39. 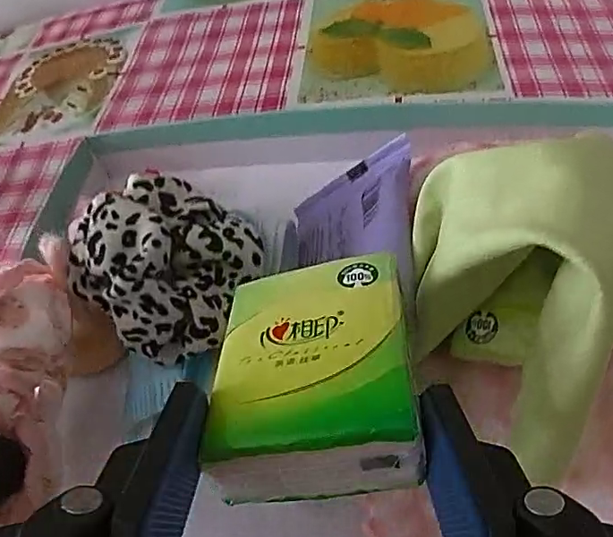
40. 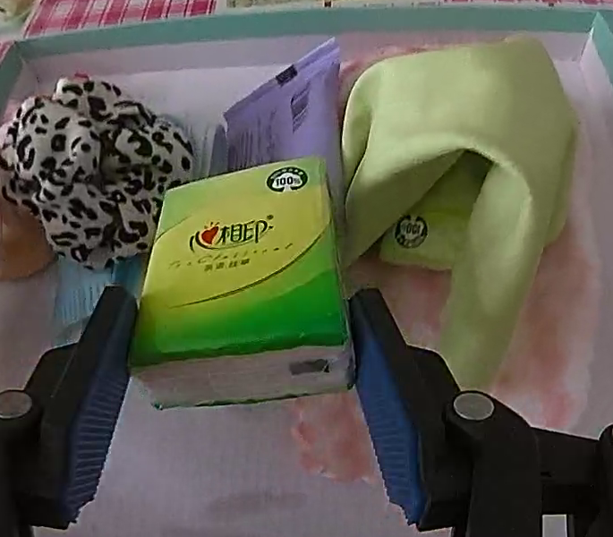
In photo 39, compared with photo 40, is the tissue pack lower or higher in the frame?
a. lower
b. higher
a

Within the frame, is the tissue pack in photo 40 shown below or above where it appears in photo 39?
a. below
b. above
b

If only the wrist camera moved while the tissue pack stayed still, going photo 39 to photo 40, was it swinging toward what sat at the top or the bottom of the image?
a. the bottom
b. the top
a

